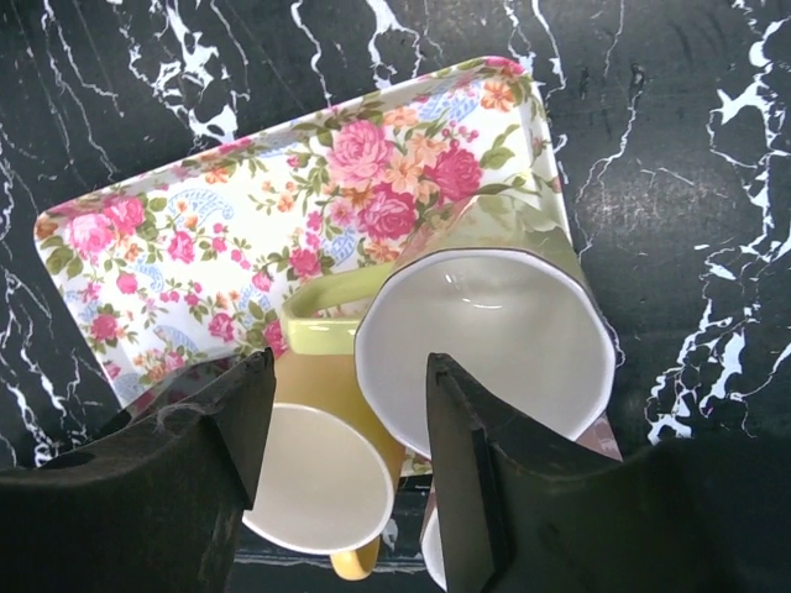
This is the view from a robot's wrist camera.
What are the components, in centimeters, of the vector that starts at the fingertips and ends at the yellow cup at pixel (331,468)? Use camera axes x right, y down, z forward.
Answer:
(-1.0, 5.2, 7.3)
